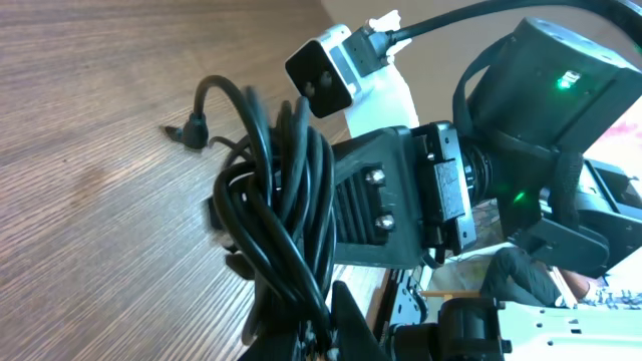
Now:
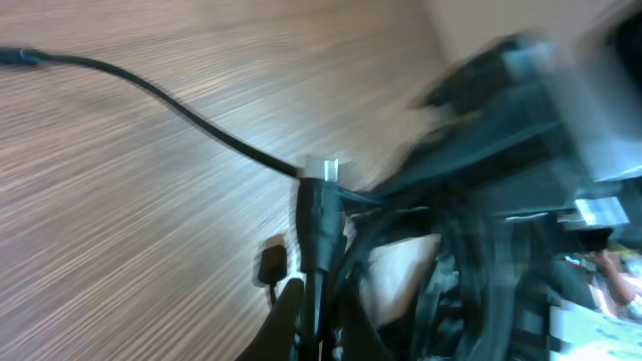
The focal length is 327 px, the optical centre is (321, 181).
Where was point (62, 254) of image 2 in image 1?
out of view
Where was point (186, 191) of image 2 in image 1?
[133, 267]
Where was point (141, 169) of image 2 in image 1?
[85, 256]
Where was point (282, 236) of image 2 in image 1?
hidden
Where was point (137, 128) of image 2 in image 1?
[77, 216]
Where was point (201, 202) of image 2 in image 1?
[150, 275]
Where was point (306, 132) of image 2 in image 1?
hidden
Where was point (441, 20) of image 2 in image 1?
hidden
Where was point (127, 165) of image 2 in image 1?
[70, 255]
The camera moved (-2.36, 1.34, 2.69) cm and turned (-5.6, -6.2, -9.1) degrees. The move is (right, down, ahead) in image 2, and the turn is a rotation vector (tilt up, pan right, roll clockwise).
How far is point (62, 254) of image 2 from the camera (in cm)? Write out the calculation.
Same point in image 1: out of view, so can't triangulate
Depth ~ 19.7 cm
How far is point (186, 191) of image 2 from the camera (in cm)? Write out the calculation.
Same point in image 1: (133, 267)
Lens distortion: small
Without the rotation = (133, 267) rotated by (5.6, 6.2, 9.1) degrees = (172, 204)
Shift in x = 172 - 186 = -14 px
Pixels from centre = 172 - 321 = -149 px
Depth = (focal length * move right - pixels from centre * move ahead) / shift = (327 * (-2.36) - (-149) * 2.69) / (-14) = (-771.72 - (-400.81)) / (-14) = -370.91 / (-14) = 26.5 cm
